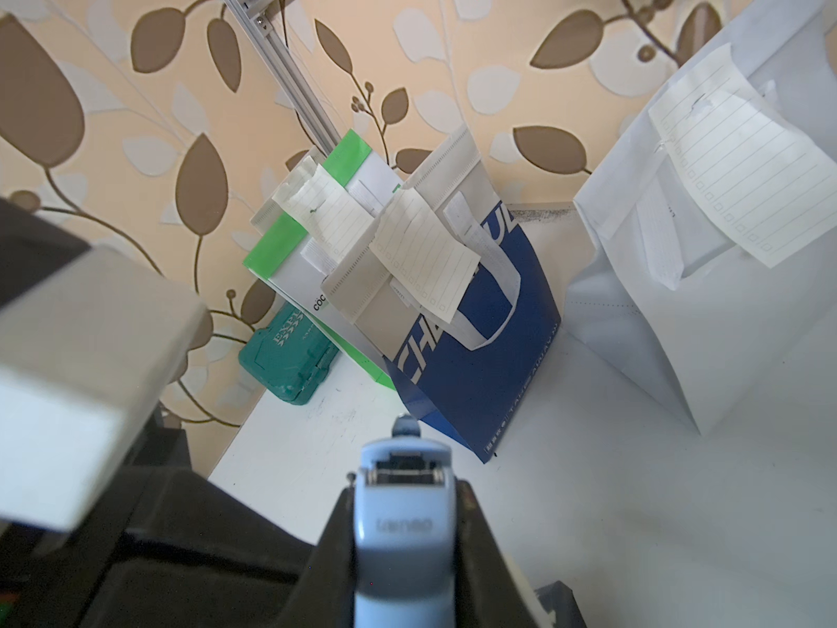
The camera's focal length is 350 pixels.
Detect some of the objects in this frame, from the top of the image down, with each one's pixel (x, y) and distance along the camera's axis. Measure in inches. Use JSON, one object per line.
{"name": "lined paper sheet", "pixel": [335, 220], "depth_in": 16.0}
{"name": "lined paper sheet", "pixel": [437, 269], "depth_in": 12.2}
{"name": "teal plastic case", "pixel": [291, 356], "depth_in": 23.4}

